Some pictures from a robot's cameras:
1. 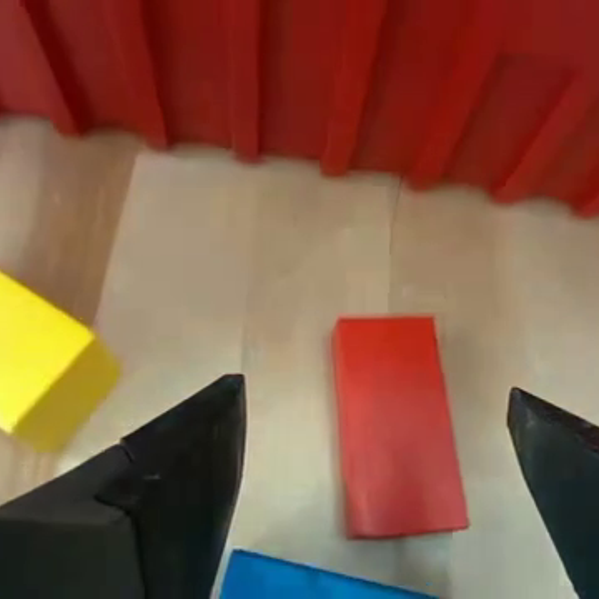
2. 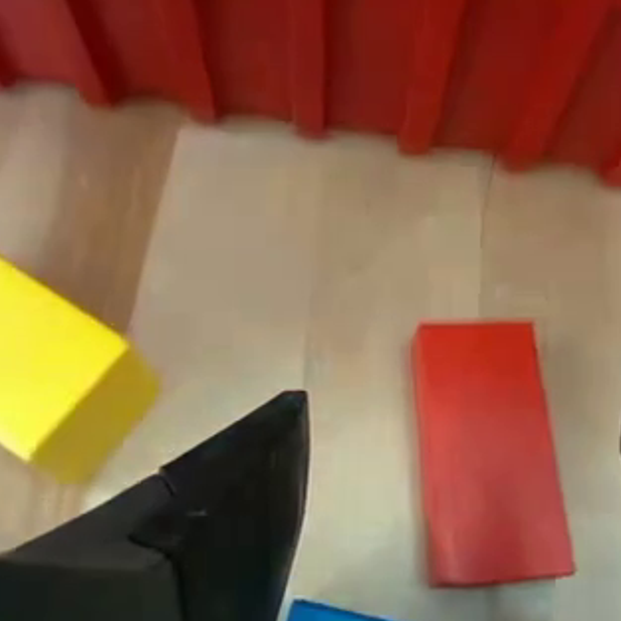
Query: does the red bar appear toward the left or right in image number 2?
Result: right
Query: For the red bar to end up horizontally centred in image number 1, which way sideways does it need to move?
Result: left
